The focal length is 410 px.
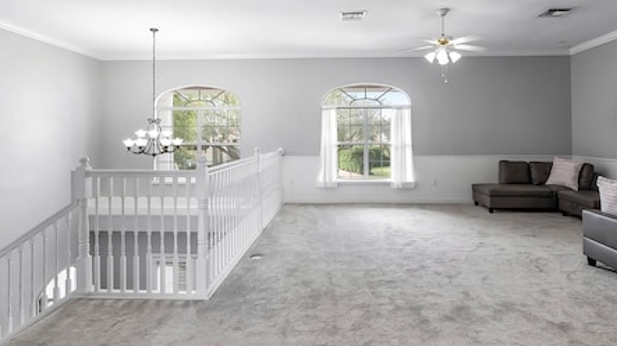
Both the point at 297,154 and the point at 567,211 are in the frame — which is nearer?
the point at 567,211

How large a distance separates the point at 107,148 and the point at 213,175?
209 inches

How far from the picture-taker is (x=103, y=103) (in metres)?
7.94

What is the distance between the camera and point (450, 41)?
4934 millimetres

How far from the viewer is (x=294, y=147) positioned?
782 cm

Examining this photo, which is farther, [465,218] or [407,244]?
[465,218]

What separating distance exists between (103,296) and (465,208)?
5.83 meters

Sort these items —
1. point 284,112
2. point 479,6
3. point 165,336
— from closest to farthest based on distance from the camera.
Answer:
point 165,336, point 479,6, point 284,112

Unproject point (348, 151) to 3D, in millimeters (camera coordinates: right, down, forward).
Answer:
(794, -432, 7972)

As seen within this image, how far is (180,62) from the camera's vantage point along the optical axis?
25.6 feet

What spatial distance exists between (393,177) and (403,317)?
5064mm

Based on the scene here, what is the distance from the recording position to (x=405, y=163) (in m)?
7.71

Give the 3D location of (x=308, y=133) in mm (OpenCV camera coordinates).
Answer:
(6, -768, 7791)

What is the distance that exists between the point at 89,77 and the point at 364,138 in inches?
206

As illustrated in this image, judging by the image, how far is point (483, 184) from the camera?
7266mm

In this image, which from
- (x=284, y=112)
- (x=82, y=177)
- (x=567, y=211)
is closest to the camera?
(x=82, y=177)

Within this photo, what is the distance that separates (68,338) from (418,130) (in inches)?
254

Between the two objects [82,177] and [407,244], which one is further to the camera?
[407,244]

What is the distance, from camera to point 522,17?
524 centimetres

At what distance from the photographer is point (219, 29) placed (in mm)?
5840

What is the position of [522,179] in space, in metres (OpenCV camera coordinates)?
(3.82, 0.10, 7.23)

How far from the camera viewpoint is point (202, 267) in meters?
3.31

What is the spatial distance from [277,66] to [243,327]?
18.8ft
